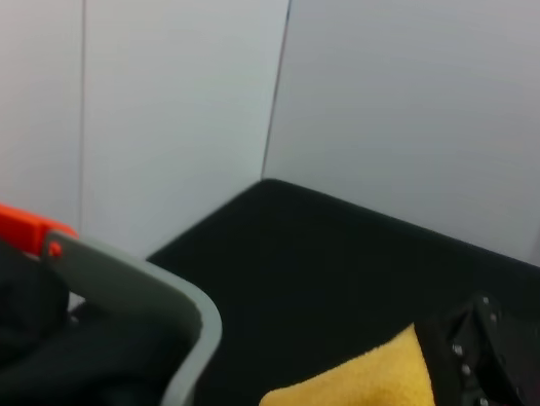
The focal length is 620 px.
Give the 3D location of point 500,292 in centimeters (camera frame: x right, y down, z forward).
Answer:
(27.6, 10.7, 76.6)

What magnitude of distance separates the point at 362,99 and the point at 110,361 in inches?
24.03

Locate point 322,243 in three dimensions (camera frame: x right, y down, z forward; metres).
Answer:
(0.068, 0.051, 0.801)

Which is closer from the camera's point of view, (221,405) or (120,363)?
(120,363)

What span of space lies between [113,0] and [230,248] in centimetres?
33.3

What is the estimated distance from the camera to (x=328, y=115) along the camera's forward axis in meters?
0.856

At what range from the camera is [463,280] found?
2.540ft

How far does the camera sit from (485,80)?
0.779m

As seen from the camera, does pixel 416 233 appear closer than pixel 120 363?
No

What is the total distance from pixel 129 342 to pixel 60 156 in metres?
0.280

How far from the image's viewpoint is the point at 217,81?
725mm

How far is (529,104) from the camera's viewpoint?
0.778 meters

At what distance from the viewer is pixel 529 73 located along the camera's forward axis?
762mm

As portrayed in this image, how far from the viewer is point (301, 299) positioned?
0.677 meters

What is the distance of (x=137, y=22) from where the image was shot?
1.855ft

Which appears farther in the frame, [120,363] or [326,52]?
[326,52]

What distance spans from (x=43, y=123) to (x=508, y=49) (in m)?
0.543
